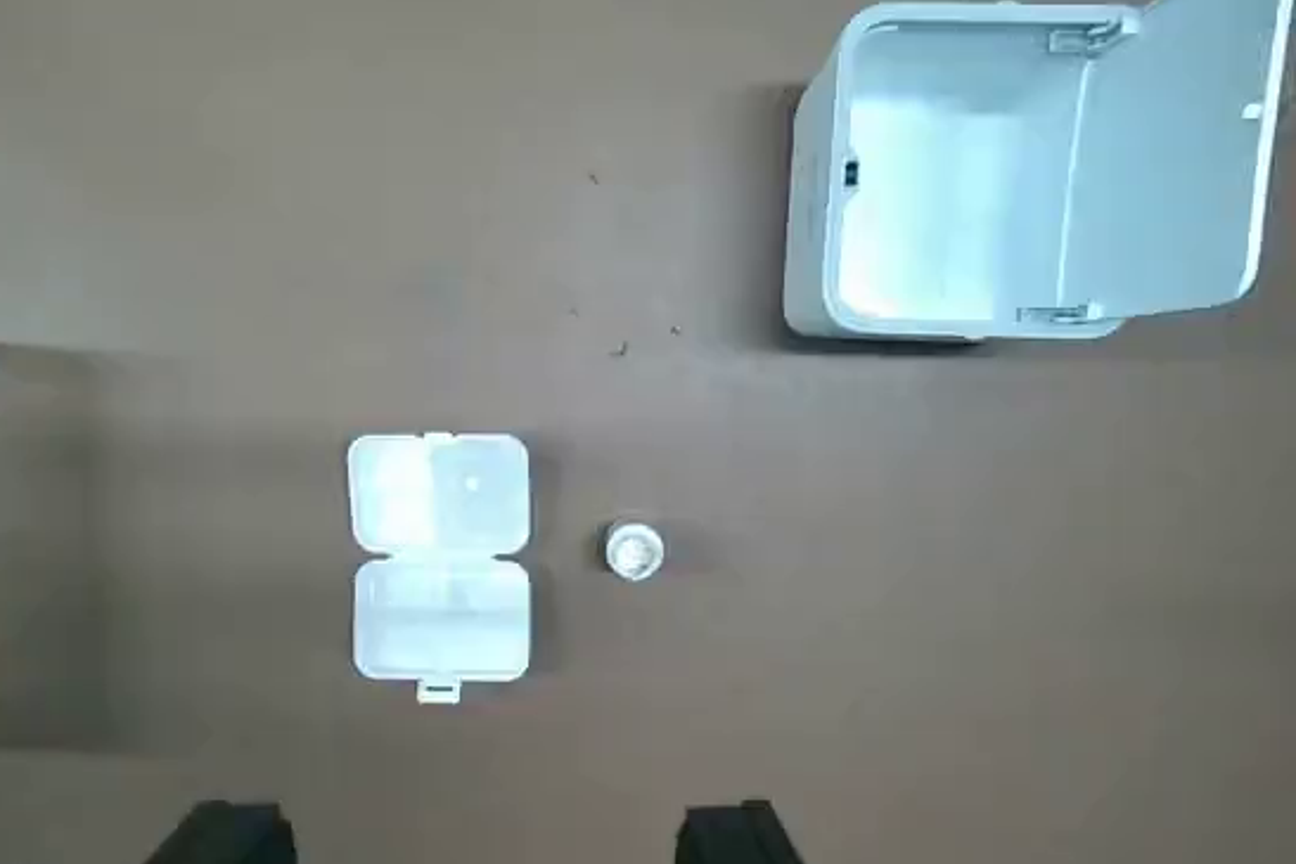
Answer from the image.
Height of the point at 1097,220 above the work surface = 11.0 cm
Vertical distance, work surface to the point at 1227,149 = 18.9 cm
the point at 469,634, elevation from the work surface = 1.6 cm
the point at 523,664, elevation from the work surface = 2.3 cm
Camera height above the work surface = 57.3 cm
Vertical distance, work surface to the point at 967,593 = 0.0 cm
